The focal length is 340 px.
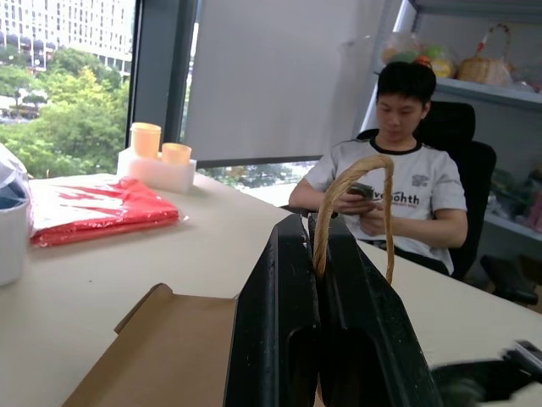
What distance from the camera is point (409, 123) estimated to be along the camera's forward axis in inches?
38.60

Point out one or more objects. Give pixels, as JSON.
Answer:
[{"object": "person", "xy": [398, 177]}]

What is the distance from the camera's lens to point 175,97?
105.0cm

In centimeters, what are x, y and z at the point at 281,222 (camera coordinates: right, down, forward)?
(0.3, 0.5, 8.2)

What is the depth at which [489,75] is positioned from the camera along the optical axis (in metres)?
1.16

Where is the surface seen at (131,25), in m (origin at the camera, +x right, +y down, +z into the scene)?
(-0.444, -0.570, 1.062)

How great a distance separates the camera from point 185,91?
1.05 meters

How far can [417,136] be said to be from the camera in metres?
1.12

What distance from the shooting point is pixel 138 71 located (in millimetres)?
1097

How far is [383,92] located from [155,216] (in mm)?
753

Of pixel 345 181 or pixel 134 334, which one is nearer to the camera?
pixel 345 181

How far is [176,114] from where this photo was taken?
106.3 cm

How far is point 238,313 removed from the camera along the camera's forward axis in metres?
0.06

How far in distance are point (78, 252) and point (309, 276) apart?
1.509ft

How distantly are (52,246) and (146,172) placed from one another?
270 millimetres

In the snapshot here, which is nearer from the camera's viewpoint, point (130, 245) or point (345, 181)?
point (345, 181)

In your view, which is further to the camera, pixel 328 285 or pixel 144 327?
pixel 144 327

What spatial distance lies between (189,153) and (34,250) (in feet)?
1.22
